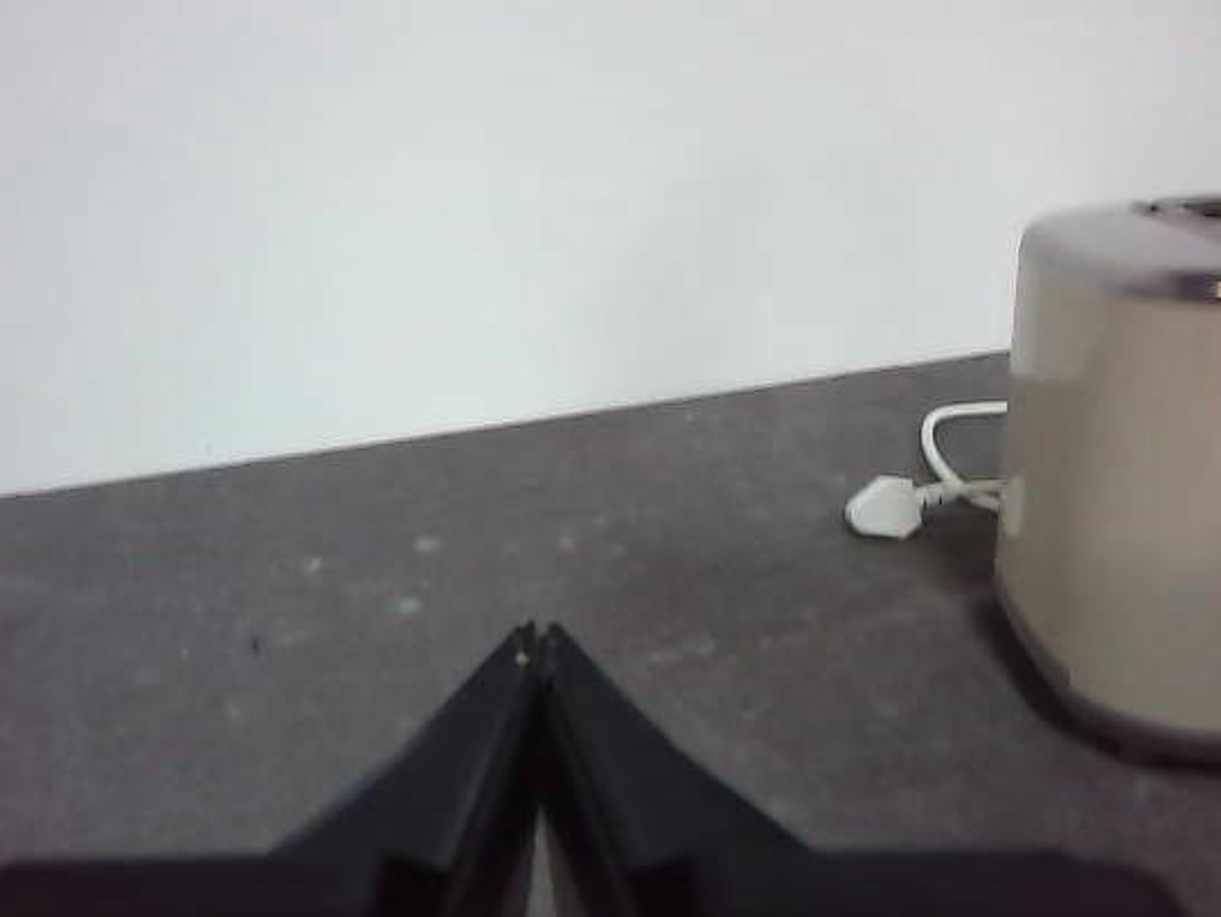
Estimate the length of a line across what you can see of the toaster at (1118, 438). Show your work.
Real size ≈ 18.8 cm
Opposite edges: (1118, 206), (1118, 740)
Size in the image = 740 - 206 = 534 px
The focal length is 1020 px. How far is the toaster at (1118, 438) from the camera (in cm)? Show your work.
Distance = focal length · real size / size in the image = 1020 · 18.8 / 534 = 35.9 cm
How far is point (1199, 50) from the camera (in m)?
0.802
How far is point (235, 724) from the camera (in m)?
0.437
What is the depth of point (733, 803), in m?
0.086
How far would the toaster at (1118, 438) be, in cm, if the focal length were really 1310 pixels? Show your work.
Distance = focal length · real size / size in the image = 1310 · 18.8 / 534 = 46.1 cm
